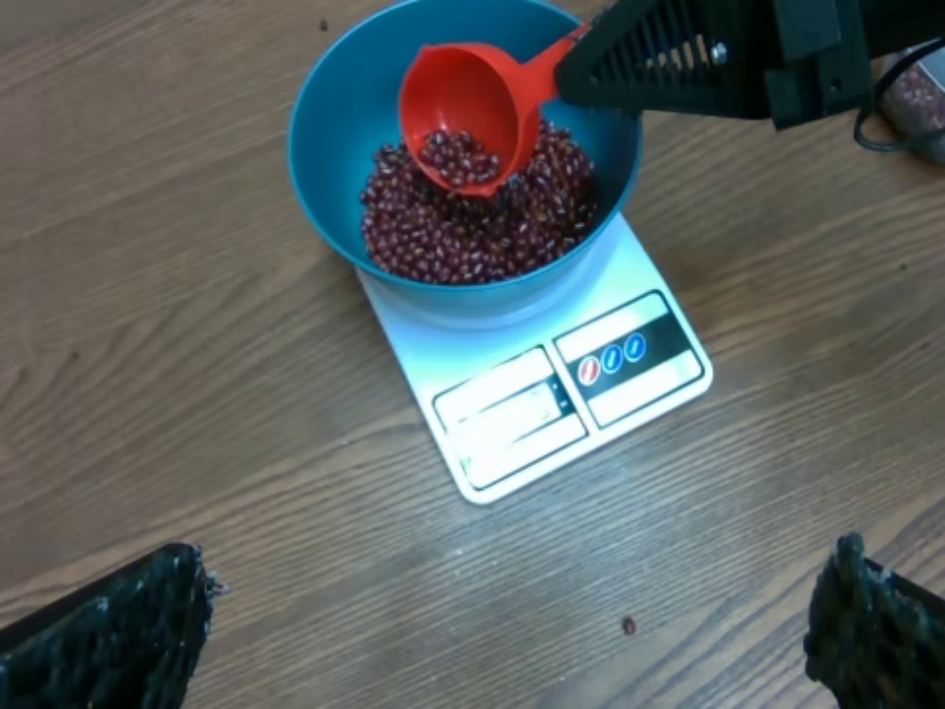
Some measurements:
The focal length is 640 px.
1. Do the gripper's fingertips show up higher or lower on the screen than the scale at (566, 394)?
Lower
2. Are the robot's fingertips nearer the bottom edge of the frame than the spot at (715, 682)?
No
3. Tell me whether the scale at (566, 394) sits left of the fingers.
No
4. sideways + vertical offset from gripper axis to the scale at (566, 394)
Right by 2.5 cm, down by 9.9 cm
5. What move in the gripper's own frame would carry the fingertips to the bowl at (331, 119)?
Left by 9.7 cm, up by 3.7 cm, forward by 27.8 cm
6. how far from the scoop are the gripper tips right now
24.2 cm
